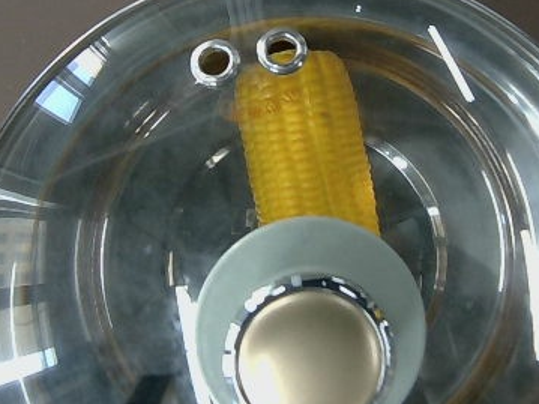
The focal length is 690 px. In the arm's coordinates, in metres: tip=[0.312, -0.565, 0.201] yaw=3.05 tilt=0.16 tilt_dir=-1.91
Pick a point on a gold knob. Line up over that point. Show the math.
Gold knob: pixel (310, 365)
Spot straight below the gripper: (376, 362)
Offset right in the picture: about -0.017 m
Offset up in the picture: about -0.001 m
Picture right, in the arm's axes = (cos(yaw), sin(yaw)) = (cos(3.05), sin(3.05)) = (-0.996, 0.091)
Picture up, in the arm's axes = (-sin(yaw), cos(yaw)) = (-0.091, -0.996)
Move = offset right * picture right + offset up * picture up = -0.017 * (-0.996, 0.091) + (-0.001) * (-0.091, -0.996) = (0.017, -0.001) m
Goal = tip + move = (0.312, -0.565) + (0.017, -0.001) = (0.329, -0.566) m
Distance to move = sqrt(0.017^2 + (-0.001)^2) = 0.017 m
Lined up before moving (within 0.02 m)? 0.017 < 0.02, so yes
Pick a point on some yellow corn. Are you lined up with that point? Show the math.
Yellow corn: pixel (298, 143)
Spot straight below the gripper: (376, 362)
Offset right in the picture: about -0.021 m
Offset up in the picture: about 0.059 m
Picture right, in the arm's axes = (cos(yaw), sin(yaw)) = (cos(3.05), sin(3.05)) = (-0.996, 0.091)
Picture up, in the arm's axes = (-sin(yaw), cos(yaw)) = (-0.091, -0.996)
Move = offset right * picture right + offset up * picture up = -0.021 * (-0.996, 0.091) + 0.059 * (-0.091, -0.996) = (0.016, -0.061) m
Goal = tip + move = (0.312, -0.565) + (0.016, -0.061) = (0.328, -0.626) m
Distance to move = sqrt(0.016^2 + (-0.061)^2) = 0.063 m
Lined up (within 0.02 m)? 0.063 >= 0.02, so no
